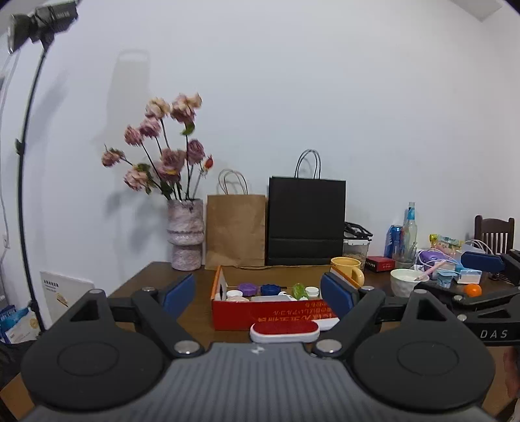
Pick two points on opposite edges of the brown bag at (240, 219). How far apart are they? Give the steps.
Actual size ≈ 20.9 cm
Edges: (206, 218), (265, 220)
Size in the image = √((265 − 206)² + (220 − 218)²) = 59 px
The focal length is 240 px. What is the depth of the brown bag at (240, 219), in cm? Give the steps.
Depth = focal length × actual size / size in the image = 240 × 20.9 / 59 = 85.0 cm
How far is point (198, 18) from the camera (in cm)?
79.2
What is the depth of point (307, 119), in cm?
85.6
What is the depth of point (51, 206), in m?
0.867
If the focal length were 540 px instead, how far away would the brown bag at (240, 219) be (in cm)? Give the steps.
Depth = focal length × actual size / size in the image = 540 × 20.9 / 59 = 191.3 cm
